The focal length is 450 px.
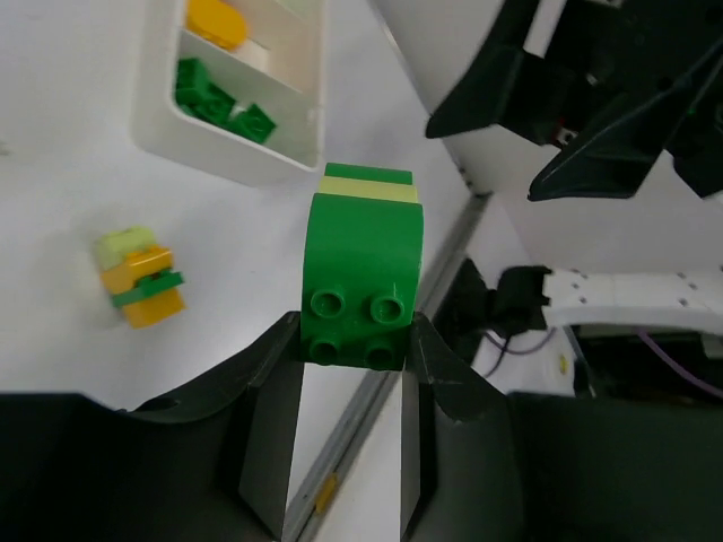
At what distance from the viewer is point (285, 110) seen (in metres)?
0.447

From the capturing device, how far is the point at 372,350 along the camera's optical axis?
13.0 centimetres

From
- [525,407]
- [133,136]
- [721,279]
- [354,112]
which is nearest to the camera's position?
[525,407]

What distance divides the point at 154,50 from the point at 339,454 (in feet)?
1.389

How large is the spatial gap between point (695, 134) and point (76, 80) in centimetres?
46.3

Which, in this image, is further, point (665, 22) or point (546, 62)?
point (546, 62)

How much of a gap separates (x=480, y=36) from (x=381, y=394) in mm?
554

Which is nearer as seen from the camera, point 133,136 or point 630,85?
point 630,85

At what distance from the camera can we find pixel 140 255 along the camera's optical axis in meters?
0.305

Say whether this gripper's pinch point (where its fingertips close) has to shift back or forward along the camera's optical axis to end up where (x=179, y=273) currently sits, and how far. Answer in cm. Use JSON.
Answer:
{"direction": "forward", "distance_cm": 17.0}

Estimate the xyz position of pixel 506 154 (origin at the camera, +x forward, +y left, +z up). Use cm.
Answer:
(77.7, -25.5, 21.3)

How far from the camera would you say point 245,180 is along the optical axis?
43.2cm

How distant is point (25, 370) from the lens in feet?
0.971

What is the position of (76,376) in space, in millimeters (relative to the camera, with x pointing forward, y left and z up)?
(316, 205, -73)

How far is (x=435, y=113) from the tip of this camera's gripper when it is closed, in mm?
175

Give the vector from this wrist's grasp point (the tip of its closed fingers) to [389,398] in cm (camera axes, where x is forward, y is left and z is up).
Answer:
(39.5, -4.0, -13.4)

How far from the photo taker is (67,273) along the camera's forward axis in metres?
0.322

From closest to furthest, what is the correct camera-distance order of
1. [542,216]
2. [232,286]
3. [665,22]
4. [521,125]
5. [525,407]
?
[525,407] → [665,22] → [521,125] → [232,286] → [542,216]

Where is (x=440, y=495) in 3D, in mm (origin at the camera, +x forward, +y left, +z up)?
(62, -11, -31)

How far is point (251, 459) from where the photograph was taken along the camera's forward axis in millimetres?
88

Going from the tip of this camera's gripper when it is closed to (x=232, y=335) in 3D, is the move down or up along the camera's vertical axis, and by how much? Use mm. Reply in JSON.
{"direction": "down", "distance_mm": 40}

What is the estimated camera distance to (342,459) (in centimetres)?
48.6

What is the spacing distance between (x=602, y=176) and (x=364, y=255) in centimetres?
19.2

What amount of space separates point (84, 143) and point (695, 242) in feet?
2.861

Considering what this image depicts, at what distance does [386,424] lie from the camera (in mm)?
535

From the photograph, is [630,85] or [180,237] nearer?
[630,85]

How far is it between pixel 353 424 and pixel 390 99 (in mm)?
462
